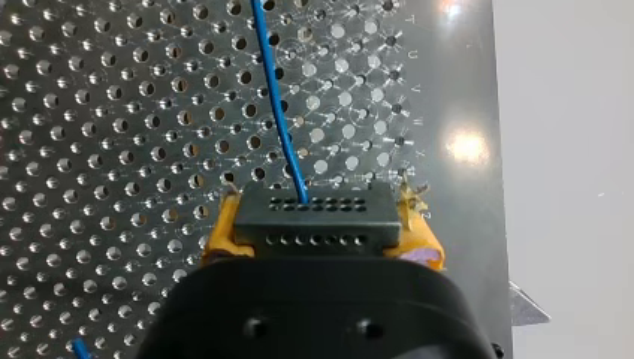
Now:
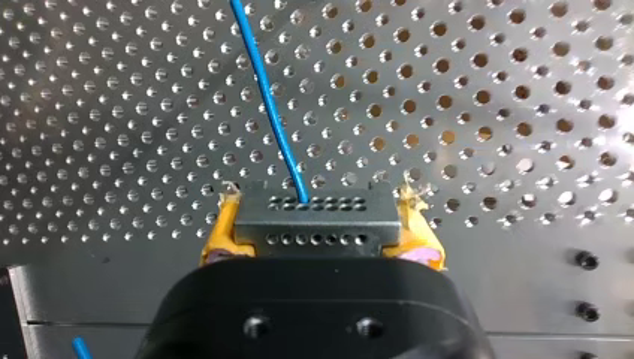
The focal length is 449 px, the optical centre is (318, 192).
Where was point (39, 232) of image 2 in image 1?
out of view
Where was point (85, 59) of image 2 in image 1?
out of view
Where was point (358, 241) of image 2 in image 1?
moved
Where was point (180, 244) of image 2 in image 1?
out of view
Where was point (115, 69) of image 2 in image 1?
out of view
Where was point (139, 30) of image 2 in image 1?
out of view
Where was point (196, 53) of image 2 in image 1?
out of view
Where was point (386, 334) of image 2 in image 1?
on the gripper
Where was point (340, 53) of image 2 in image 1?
out of view
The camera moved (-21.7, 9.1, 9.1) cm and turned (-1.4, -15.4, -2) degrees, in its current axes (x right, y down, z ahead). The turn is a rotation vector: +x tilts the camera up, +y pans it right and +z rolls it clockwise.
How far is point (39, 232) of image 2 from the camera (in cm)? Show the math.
Same point in image 1: out of view, so can't triangulate
Depth: about 35.7 cm
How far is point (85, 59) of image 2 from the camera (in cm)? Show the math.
Same point in image 1: out of view, so can't triangulate
Depth: about 32.4 cm
